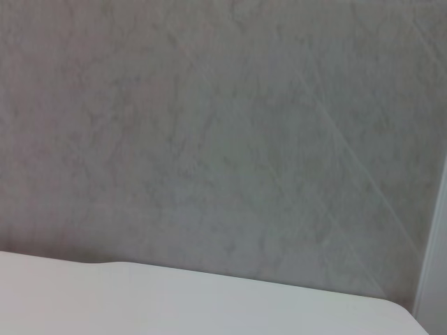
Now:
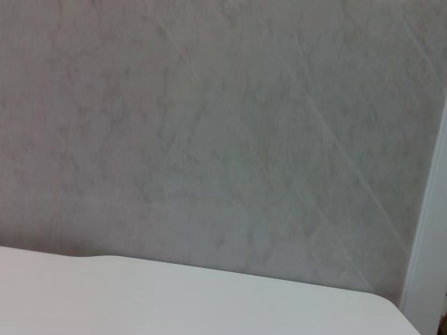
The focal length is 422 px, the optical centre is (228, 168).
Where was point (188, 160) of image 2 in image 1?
[199, 166]
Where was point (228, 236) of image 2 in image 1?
[239, 242]
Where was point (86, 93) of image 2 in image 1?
[97, 100]
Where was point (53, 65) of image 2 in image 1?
[65, 72]
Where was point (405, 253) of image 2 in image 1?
[418, 259]
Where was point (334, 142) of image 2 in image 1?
[345, 147]
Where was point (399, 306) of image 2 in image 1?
[413, 311]
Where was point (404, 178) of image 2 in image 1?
[416, 183]
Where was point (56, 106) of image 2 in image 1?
[68, 113]
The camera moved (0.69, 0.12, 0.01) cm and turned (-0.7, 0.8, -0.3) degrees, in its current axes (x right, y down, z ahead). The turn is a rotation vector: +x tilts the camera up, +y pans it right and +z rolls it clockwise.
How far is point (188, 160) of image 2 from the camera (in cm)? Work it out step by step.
In image 1: (199, 166)
Lens distortion: small
With the camera's turn undone = (199, 166) rotated by (0.7, -0.8, 0.3) degrees = (193, 161)
Disparity in x = 193 − 188 = 5 px, too small to triangulate
Estimated depth ≈ 58.1 cm
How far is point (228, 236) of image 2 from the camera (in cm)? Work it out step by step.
In image 1: (239, 242)
Lens distortion: small
With the camera's turn undone = (239, 242) rotated by (0.7, -0.8, 0.3) degrees = (233, 237)
Disparity in x = 233 − 228 = 5 px, too small to triangulate
Estimated depth ≈ 60.1 cm
